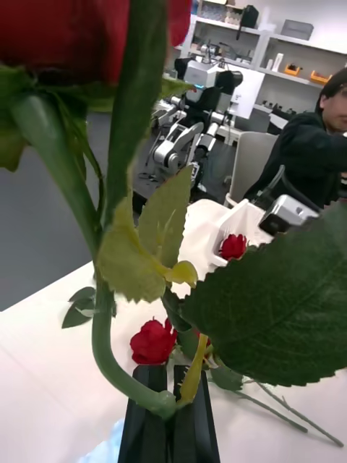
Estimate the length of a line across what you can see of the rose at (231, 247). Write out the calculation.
Real span ≈ 6.6 cm
Edges: (220, 247), (245, 247)
Apparent span = 245 − 220 = 25 px
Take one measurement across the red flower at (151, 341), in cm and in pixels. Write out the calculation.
Real span ≈ 7.2 cm
Edges: (130, 341), (175, 341)
Apparent span = 175 − 130 = 45 px
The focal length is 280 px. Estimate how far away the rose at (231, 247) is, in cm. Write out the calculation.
Distance from the camera = focal length × real span / apparent span = 280 × 6.6 / 25 = 73.9 cm
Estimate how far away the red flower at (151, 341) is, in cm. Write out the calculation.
Distance from the camera = focal length × real span / apparent span = 280 × 7.2 / 45 = 44.8 cm
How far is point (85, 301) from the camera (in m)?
0.55
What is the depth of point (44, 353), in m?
0.45
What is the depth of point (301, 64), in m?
3.85
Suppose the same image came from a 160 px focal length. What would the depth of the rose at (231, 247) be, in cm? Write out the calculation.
Distance from the camera = focal length × real span / apparent span = 160 × 6.6 / 25 = 42.2 cm
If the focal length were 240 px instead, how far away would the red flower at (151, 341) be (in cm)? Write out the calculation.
Distance from the camera = focal length × real span / apparent span = 240 × 7.2 / 45 = 38.4 cm
